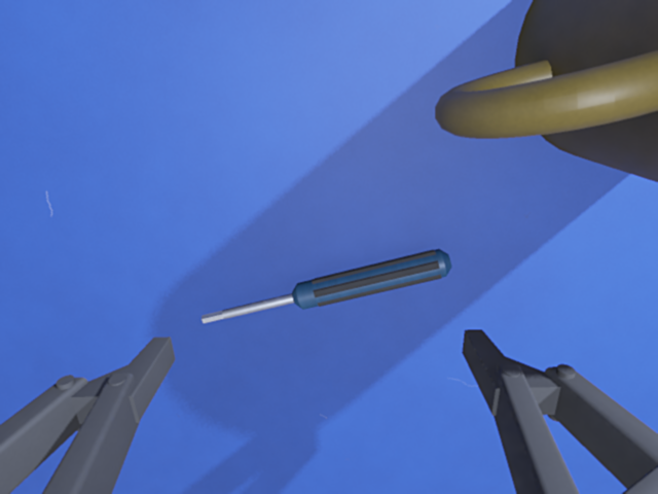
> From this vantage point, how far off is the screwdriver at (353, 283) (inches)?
roughly 6.3 inches
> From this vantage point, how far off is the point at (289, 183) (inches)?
roughly 6.2 inches
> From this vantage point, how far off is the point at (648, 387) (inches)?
roughly 7.3 inches
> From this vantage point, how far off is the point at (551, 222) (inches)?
roughly 6.2 inches
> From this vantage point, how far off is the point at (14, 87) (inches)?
roughly 5.9 inches
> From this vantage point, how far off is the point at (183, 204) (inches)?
roughly 6.4 inches
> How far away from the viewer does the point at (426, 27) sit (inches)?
roughly 5.3 inches
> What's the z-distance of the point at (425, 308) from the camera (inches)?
roughly 6.9 inches
